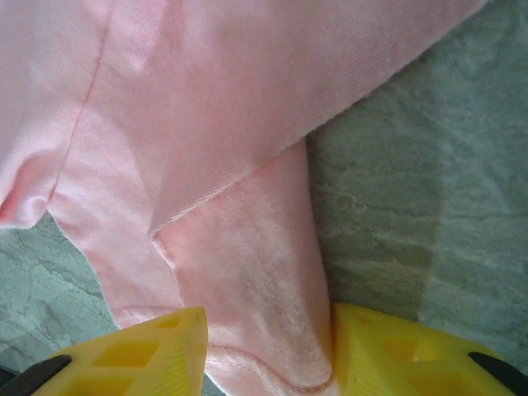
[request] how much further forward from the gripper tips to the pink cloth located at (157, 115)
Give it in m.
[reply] 0.028 m
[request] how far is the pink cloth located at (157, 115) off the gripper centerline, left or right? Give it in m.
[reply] 0.033 m left
